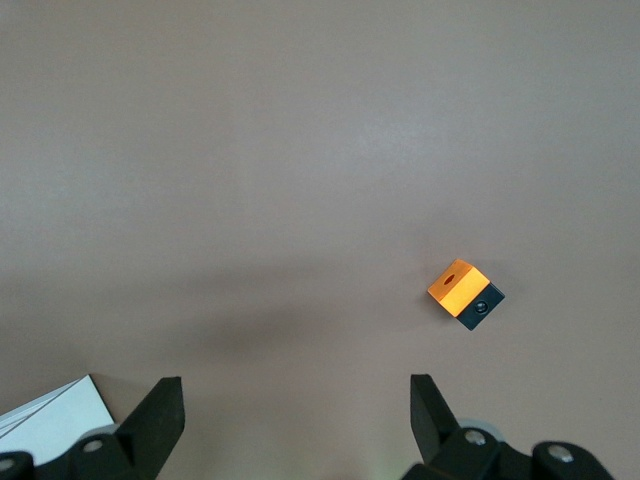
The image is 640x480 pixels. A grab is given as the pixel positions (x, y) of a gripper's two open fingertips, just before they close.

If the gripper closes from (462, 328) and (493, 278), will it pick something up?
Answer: Yes

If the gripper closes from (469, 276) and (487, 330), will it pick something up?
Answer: No

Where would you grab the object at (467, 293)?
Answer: [[447, 317], [484, 271]]

